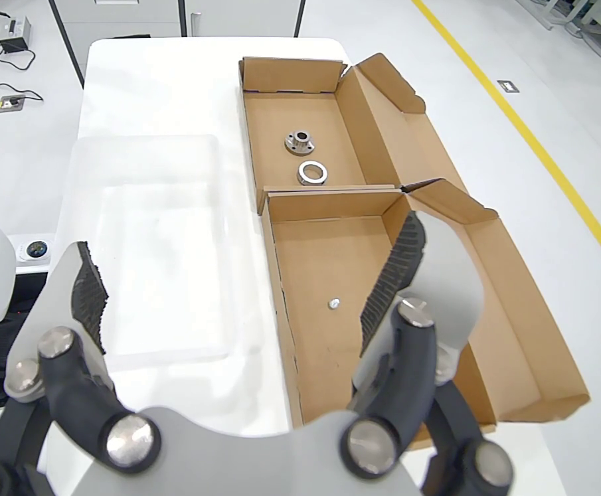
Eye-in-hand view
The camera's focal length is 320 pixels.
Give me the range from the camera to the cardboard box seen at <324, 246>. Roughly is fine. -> Looking through the camera, the cardboard box seen at <324, 246> is about 0.50 metres away.
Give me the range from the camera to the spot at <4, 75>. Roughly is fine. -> Looking through the camera, the spot at <4, 75> is about 1.43 metres away.
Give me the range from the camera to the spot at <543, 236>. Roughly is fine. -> Looking through the camera, the spot at <543, 236> is about 1.62 metres away.
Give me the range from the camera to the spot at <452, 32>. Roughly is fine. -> Looking through the camera, the spot at <452, 32> is about 2.44 metres away.
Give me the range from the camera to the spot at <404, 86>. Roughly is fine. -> Looking through the camera, the spot at <404, 86> is about 0.72 metres away.
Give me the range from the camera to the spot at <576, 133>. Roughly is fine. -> Looking through the camera, the spot at <576, 133> is about 2.08 metres away.
